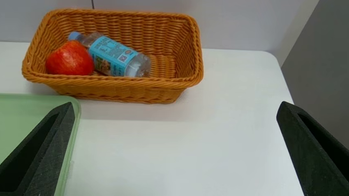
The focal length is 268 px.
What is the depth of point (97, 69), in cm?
51.5
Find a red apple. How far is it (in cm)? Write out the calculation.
Location: (69, 59)
Opposite edges: (47, 58), (92, 58)
Size in pixels = 92 − 47 = 45 px
Physical size ≈ 7.2 cm
Depth = focal length × physical size ÷ size in pixels = 268 × 7.2 ÷ 45 = 42.9 cm
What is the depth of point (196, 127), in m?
0.472
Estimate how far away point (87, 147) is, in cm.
44.1
